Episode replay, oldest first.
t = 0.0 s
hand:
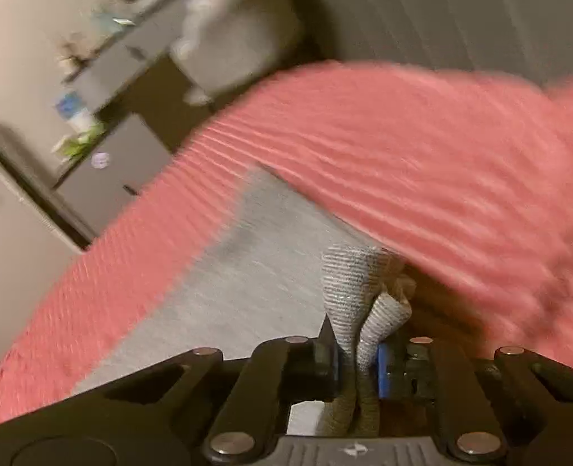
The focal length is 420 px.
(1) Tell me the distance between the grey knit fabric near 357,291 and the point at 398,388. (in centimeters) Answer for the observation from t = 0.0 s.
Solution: 2.7 centimetres.
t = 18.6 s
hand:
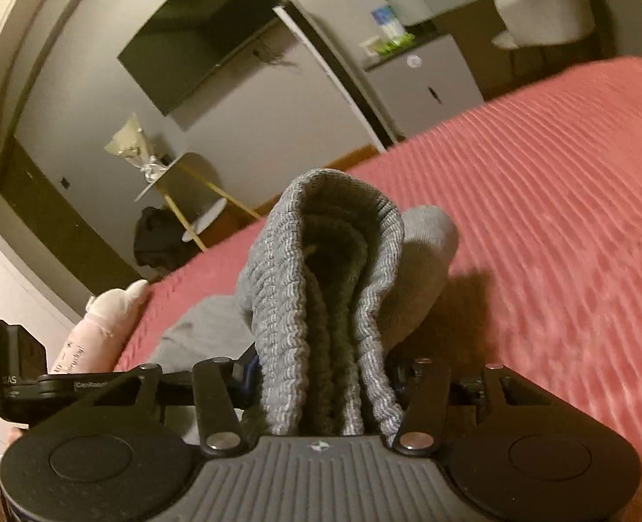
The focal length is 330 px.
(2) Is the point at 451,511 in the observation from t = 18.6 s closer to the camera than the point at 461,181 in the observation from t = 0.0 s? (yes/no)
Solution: Yes.
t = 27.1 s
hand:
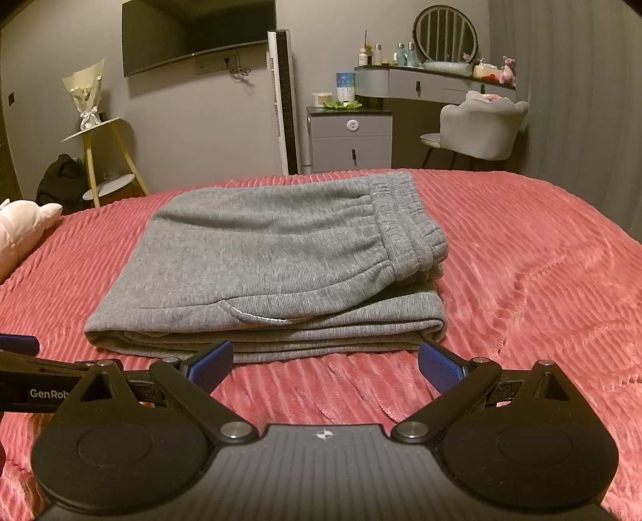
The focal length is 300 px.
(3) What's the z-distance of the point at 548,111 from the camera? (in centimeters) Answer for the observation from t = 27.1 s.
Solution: 102.1 centimetres.
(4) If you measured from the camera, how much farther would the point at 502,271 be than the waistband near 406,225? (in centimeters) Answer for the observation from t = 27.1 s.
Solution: 7.6 centimetres.
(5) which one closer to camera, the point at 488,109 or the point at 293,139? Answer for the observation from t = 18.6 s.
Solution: The point at 488,109.
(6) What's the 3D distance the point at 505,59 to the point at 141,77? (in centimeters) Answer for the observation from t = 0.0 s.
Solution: 122.6 centimetres.
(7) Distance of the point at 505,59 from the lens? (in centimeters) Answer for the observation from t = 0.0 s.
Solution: 95.4 centimetres.
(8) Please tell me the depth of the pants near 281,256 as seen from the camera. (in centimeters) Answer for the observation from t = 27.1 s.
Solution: 26.5 centimetres.
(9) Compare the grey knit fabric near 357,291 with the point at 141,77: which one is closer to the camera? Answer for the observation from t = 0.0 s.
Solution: The grey knit fabric near 357,291.
